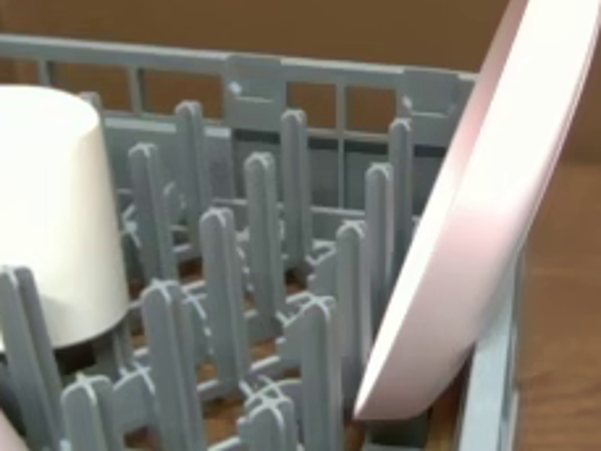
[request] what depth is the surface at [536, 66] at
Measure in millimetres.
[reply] Approximately 209 millimetres.
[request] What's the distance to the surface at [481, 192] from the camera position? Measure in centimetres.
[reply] Maybe 20.9 centimetres.
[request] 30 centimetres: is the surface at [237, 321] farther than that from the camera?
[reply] yes
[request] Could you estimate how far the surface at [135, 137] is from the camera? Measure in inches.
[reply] Close to 19.7 inches.
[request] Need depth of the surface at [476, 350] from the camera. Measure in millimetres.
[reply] Depth: 227 millimetres.
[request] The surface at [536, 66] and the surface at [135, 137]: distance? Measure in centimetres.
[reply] Estimated: 32.8 centimetres.
